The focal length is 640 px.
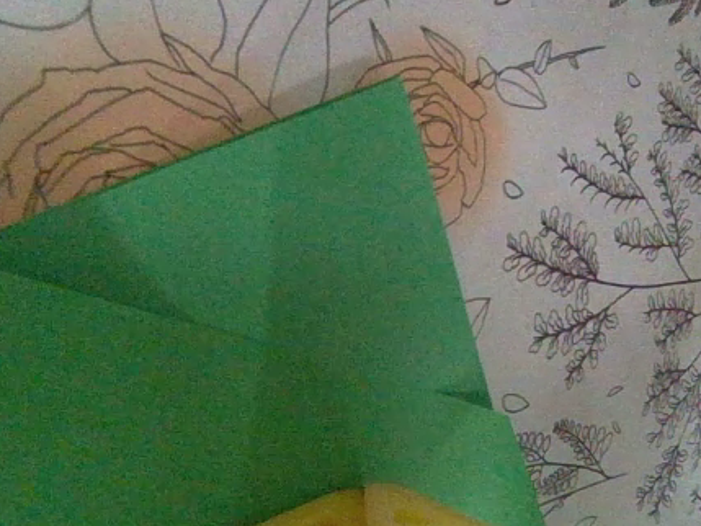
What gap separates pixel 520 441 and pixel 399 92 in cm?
6.5

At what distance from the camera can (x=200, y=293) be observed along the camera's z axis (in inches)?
2.93

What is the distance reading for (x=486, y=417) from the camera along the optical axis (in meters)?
0.103

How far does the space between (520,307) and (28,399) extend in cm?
7.7

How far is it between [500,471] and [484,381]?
0.017 metres

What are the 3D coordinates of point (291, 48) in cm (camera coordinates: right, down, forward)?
(-0.7, -2.7, 8.2)

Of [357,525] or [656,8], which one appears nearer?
[357,525]

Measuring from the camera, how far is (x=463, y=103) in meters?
0.098

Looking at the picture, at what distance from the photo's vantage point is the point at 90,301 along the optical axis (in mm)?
66

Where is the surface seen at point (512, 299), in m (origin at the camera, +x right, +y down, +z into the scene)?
(0.027, 0.006, 0.108)

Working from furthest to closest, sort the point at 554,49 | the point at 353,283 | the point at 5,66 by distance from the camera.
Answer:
1. the point at 554,49
2. the point at 353,283
3. the point at 5,66

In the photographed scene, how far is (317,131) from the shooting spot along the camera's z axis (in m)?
0.081

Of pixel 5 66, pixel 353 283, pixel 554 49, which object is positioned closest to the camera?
pixel 5 66

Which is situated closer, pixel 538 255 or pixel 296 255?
pixel 296 255

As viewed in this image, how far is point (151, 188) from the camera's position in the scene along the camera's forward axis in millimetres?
71

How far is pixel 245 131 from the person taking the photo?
0.079 m

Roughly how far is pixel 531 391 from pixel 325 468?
0.046 metres

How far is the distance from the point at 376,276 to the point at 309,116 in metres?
0.023

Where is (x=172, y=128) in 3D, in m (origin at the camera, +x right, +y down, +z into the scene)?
(-0.021, -0.016, 0.074)

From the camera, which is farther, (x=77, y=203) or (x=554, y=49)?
(x=554, y=49)

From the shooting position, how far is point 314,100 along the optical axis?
3.31 inches

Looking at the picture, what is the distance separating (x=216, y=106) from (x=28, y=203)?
0.078ft

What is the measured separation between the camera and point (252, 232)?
77 millimetres
